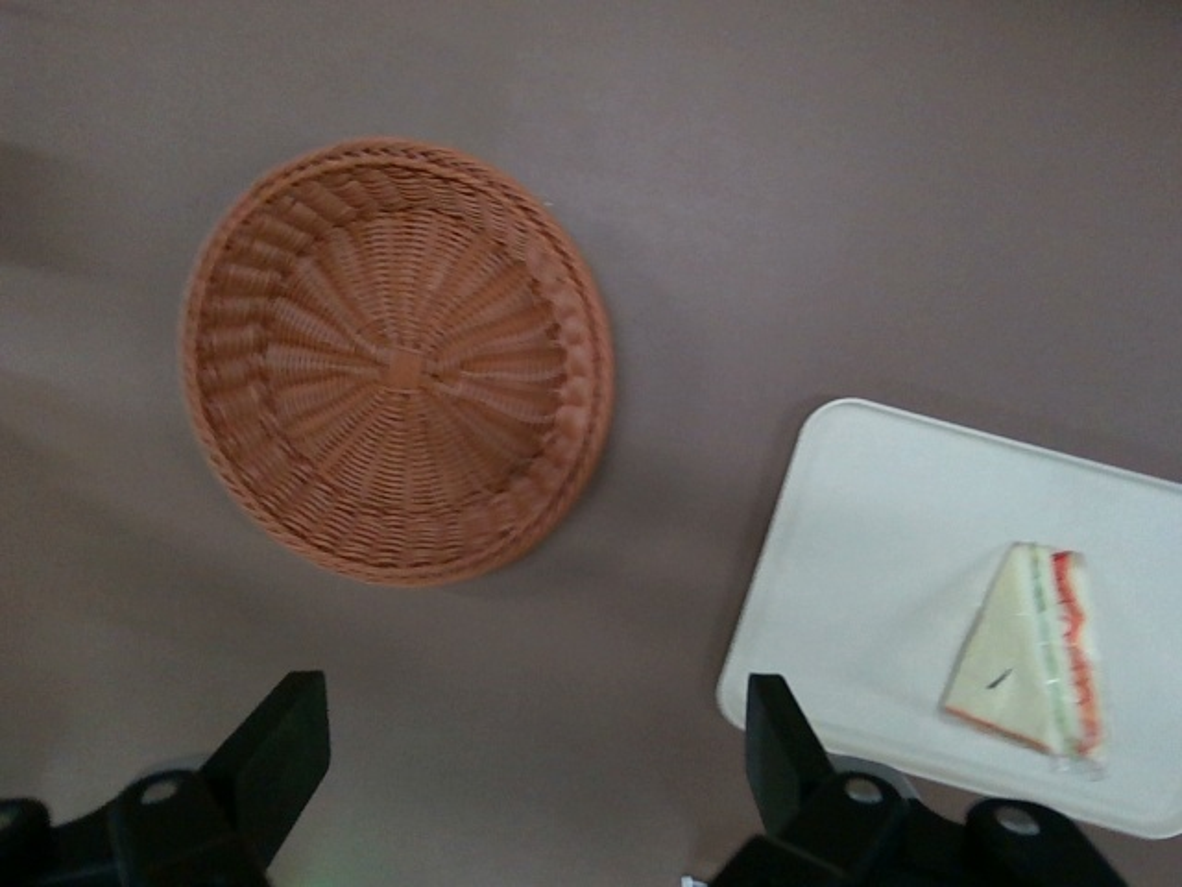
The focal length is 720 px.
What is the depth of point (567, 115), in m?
0.48
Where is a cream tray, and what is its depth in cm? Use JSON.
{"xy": [868, 536], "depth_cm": 52.2}
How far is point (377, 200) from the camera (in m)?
0.48
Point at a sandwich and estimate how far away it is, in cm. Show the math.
Position in the image: (1035, 647)
Edges: (1015, 740), (1082, 562)
Span in the image = sqrt((1082 - 1015)^2 + (740 - 562)^2) = 190 px
True span ≈ 14.6 cm
Depth = focal length * true span / span in the image = 720 * 14.6 / 190 = 55.3 cm
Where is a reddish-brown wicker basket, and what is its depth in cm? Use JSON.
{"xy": [394, 361], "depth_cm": 50.8}
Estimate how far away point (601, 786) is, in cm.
57.7
